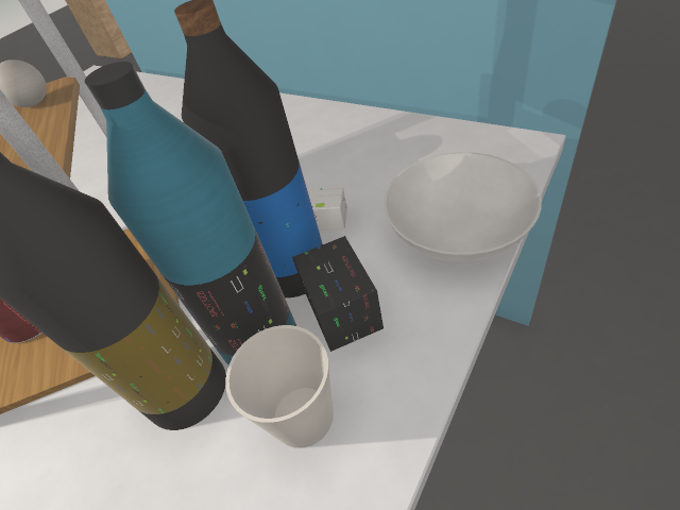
For this photo, is the bottle seen at (186, 213) or the box seen at (339, 292) closer to the camera?

the bottle

In this picture, how far from the camera is the ball seen at (21, 83)?

17.0 in

What is the depth separation between the spot at pixel (80, 330) and the cup seen at (283, 385), the farther of the two?

4.9 in

From the camera, how far is the spot at pixel (147, 78)?

40.9 in

Please estimate how far the bottle seen at (186, 213) lies from the cup seen at (283, 385).

8.2 in

Along the viewing direction, how far away is the spot at pixel (622, 244)?

52.7 in

what depth is the spot at pixel (514, 300) at

45.9 in

Give me the depth of the spot at pixel (281, 359).

16.4 in

